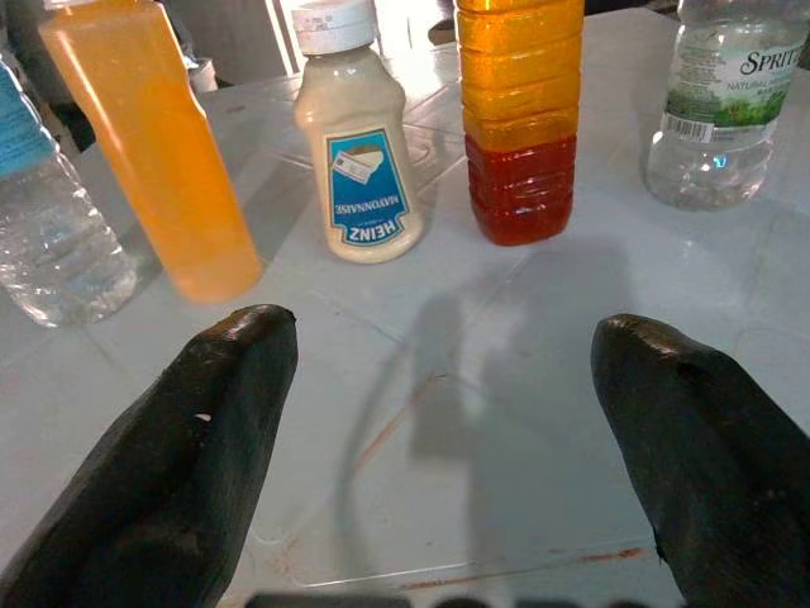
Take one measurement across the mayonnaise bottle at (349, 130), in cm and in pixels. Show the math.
Physical size ~ 5.0 cm
Edge pixels: (308, 137), (401, 123)
Size in pixels = sqrt((401 - 308)**2 + (137 - 123)**2) = 94 px
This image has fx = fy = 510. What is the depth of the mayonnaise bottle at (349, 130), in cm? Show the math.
Distance = focal length * physical size / size in pixels = 510 * 5.0 / 94 = 27.1 cm
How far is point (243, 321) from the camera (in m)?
0.088
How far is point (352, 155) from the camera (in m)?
0.269
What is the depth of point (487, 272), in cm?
29.2
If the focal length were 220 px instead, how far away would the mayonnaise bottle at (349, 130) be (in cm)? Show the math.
Distance = focal length * physical size / size in pixels = 220 * 5.0 / 94 = 11.7 cm
